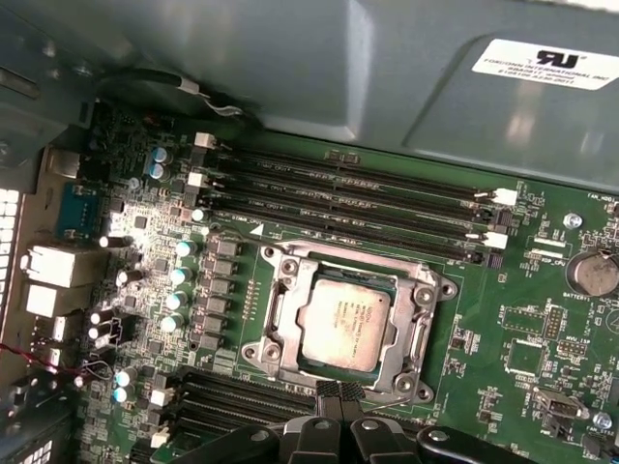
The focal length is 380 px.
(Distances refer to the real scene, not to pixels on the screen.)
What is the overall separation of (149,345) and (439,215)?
173mm

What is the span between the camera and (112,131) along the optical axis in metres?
0.213

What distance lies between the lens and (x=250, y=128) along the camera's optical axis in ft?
0.669

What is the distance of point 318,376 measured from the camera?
0.200m

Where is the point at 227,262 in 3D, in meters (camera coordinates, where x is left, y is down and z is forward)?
(0.043, 0.013, 0.201)

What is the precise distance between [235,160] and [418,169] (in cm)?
9.5

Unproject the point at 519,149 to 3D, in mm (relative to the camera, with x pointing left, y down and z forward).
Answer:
(-85, -36, 153)

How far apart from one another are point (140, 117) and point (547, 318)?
241mm

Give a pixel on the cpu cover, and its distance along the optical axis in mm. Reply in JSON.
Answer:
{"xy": [360, 264], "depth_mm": 198}

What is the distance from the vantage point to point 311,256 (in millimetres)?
201

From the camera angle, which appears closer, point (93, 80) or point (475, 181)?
point (93, 80)

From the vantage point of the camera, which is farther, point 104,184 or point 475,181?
point 104,184

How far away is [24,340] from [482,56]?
0.786 ft

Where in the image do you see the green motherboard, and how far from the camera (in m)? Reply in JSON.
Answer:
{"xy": [503, 330], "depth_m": 0.193}

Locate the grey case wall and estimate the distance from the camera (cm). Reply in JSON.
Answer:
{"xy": [291, 58], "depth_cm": 12.1}

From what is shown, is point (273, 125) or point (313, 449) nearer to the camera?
point (313, 449)

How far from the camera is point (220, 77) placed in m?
0.152

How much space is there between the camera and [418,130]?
15.4cm

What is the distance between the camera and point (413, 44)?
0.292ft

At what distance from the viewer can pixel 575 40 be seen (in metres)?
0.074

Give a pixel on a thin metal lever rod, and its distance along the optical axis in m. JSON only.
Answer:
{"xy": [391, 403], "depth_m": 0.197}

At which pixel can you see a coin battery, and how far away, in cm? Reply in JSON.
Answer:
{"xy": [592, 274], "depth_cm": 18.3}
